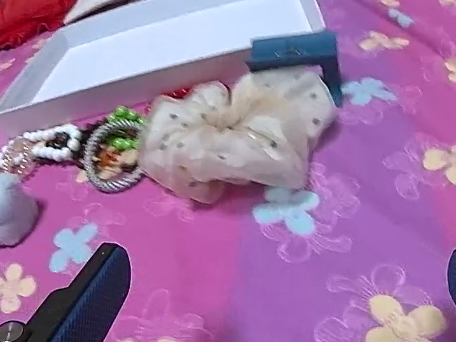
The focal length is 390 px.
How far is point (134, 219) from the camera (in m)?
0.232
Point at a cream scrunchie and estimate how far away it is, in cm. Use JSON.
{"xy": [253, 133], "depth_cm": 22.1}
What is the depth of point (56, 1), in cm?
60.0
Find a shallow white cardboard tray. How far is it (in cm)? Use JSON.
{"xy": [133, 53], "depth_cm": 42.5}
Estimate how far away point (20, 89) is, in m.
0.376
